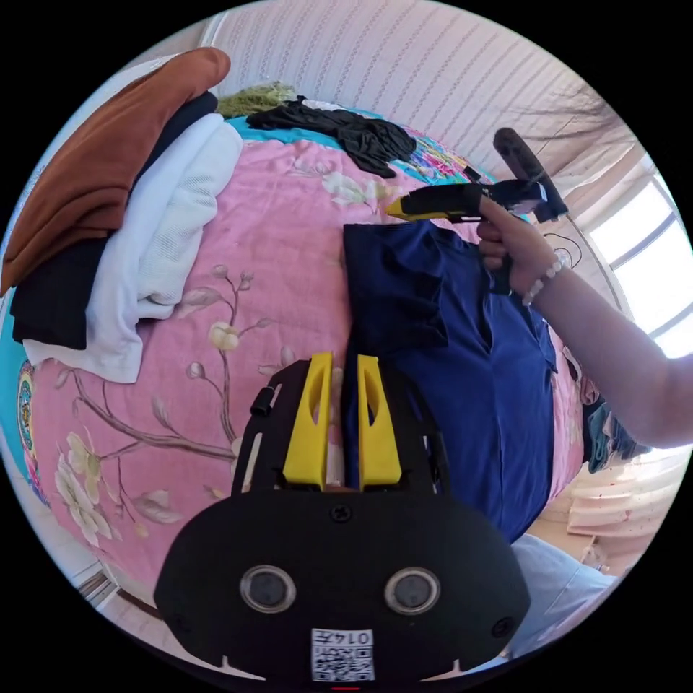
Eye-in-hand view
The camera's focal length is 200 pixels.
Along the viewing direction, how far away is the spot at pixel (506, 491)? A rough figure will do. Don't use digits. One hundred ninety-eight millimetres
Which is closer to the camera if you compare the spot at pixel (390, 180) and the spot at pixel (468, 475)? The spot at pixel (468, 475)
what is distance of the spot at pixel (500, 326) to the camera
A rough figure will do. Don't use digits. Two hundred ninety-seven millimetres
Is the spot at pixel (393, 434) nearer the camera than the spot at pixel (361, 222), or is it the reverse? The spot at pixel (393, 434)
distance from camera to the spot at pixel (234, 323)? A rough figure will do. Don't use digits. One hundred sixty-seven millimetres
